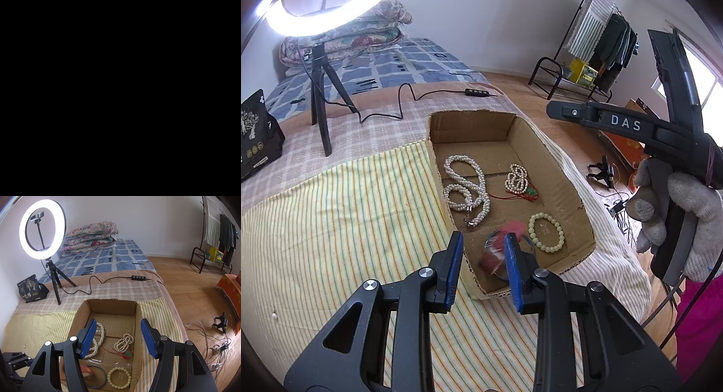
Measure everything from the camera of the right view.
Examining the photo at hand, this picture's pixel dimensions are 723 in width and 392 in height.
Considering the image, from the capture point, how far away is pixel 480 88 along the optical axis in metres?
0.514

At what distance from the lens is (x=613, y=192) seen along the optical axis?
0.947 m

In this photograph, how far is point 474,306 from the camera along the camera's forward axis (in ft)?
0.578

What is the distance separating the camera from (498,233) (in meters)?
0.223

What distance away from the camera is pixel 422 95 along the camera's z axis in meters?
0.395

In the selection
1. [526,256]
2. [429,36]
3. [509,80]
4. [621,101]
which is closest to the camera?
[526,256]

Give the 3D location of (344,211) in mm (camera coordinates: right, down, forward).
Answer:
(-180, 27, 192)

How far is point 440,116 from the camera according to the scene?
10.38 inches

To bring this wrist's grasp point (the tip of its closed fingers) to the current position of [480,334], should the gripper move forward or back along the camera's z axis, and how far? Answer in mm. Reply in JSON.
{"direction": "forward", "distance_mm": 27}

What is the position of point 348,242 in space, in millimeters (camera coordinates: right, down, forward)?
(-160, 62, 173)

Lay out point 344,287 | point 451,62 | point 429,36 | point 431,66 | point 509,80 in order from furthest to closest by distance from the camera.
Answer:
point 509,80
point 429,36
point 451,62
point 431,66
point 344,287

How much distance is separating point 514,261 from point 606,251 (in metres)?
0.287

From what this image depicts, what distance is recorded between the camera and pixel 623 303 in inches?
8.27

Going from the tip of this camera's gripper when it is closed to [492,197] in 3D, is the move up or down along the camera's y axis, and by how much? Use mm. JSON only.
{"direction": "up", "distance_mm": 24}

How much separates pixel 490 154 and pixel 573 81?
6.464ft

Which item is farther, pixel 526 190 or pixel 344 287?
pixel 526 190

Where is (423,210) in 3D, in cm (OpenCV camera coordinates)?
(-7.6, 2.5, 22.8)

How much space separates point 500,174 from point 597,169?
3.325 ft

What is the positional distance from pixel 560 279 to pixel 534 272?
1.3 cm

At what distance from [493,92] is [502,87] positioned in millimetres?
1077

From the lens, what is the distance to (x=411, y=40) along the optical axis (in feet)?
2.938

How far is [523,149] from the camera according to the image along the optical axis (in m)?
0.319

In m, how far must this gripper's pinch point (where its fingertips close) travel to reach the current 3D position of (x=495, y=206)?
0.130

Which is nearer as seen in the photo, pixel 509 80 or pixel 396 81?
pixel 396 81

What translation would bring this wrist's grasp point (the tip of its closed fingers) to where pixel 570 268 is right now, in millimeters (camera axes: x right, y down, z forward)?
(90, 45, 35)

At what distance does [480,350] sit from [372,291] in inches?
6.41
